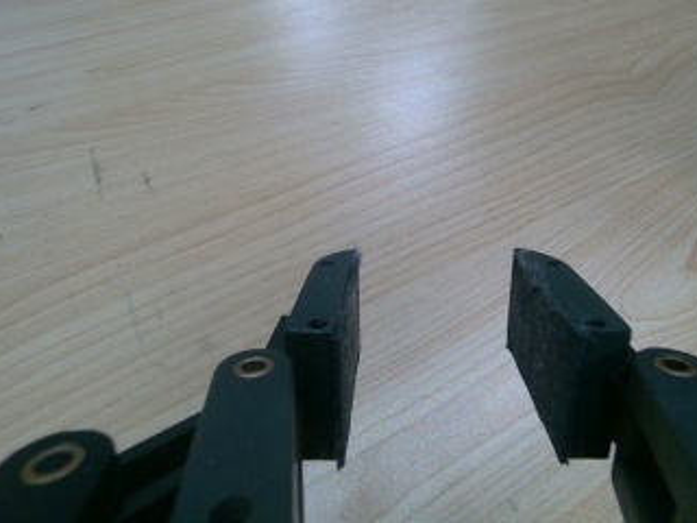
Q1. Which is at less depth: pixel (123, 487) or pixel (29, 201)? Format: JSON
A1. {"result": "pixel (123, 487)"}

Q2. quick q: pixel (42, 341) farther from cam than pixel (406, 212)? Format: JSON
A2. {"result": false}

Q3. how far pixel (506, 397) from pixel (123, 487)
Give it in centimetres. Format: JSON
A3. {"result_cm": 12.8}

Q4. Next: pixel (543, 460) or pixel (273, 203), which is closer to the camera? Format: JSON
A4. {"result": "pixel (543, 460)"}

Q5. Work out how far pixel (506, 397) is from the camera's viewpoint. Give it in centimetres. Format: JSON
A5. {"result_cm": 15.9}

